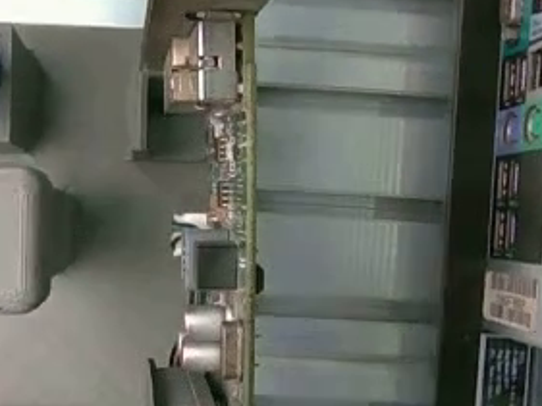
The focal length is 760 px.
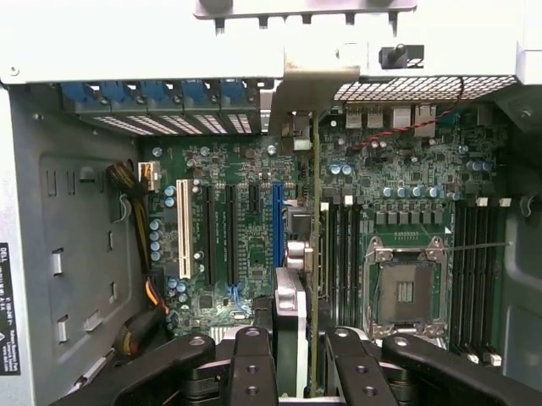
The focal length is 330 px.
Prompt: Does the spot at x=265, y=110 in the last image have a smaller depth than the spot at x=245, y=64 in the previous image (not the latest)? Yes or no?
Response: No.

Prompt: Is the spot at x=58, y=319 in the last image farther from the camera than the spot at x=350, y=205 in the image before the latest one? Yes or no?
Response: No.

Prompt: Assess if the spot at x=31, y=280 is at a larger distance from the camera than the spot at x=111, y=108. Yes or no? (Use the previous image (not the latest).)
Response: No.

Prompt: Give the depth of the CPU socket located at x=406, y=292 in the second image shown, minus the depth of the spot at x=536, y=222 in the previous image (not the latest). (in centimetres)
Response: 4.5cm.

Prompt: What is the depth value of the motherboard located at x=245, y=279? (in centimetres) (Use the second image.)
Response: 29.8cm.

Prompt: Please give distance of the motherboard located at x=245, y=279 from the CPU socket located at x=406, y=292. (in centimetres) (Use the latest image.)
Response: 14.6cm.

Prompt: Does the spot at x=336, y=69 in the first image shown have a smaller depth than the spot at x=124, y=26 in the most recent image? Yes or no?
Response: No.

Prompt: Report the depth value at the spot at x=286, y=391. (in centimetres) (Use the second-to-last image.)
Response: 29.3cm.

